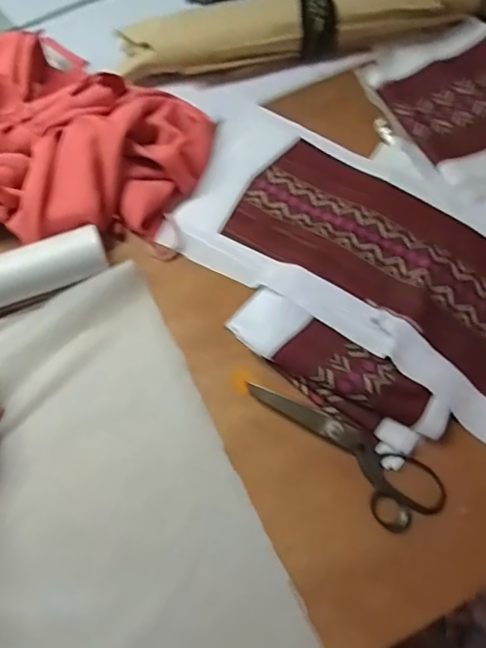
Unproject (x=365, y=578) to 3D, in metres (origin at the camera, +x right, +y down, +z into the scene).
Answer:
(0.110, 0.229, 0.459)

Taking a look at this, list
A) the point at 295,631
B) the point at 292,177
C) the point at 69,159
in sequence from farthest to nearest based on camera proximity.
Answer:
the point at 292,177 → the point at 69,159 → the point at 295,631

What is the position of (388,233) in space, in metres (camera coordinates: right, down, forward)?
(0.164, -0.103, 0.586)

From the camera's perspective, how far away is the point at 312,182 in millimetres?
631

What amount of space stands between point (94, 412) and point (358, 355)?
282 millimetres

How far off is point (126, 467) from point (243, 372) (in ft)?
0.503

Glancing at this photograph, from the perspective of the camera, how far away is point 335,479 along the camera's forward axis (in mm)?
494

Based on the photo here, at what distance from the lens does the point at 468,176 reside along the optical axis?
0.610 metres

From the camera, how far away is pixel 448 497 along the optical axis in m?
0.493

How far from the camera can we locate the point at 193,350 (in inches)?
21.64

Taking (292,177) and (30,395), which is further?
(292,177)

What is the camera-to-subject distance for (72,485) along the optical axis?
499 millimetres

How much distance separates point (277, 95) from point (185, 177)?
19.2 centimetres

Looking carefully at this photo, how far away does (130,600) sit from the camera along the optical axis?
468 mm

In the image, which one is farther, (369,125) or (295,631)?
(369,125)

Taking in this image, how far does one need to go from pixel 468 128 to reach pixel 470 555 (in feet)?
1.636

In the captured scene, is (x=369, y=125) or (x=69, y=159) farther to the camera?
(x=369, y=125)

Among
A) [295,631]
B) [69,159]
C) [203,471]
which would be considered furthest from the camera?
[69,159]

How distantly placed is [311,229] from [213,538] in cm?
35.0

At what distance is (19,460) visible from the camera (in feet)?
1.641

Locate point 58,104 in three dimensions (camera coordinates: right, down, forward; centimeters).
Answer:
(-21.2, -25.2, 57.9)

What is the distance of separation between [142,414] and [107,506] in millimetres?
97

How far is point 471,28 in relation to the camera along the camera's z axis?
2.321 feet
